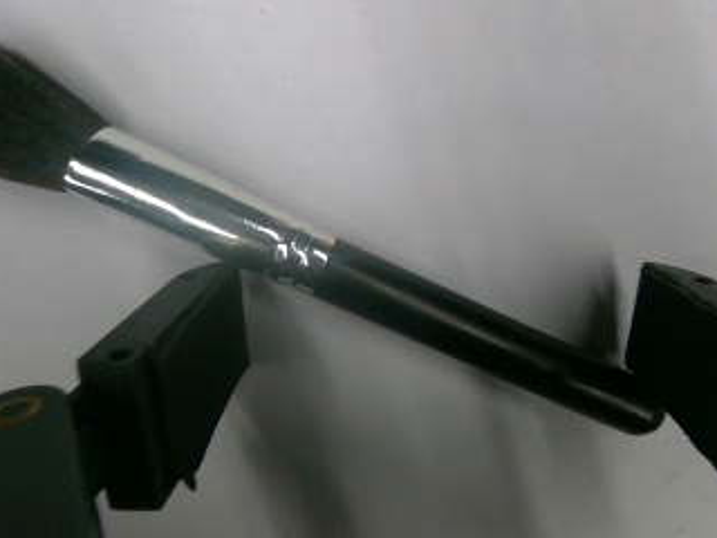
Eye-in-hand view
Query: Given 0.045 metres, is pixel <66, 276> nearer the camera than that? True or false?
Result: false
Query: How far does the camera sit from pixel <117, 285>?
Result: 0.102 metres
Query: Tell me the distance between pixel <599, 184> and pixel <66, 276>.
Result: 0.110 metres
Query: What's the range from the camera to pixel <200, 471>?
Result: 0.106 metres
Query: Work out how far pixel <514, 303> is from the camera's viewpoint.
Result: 0.099 metres
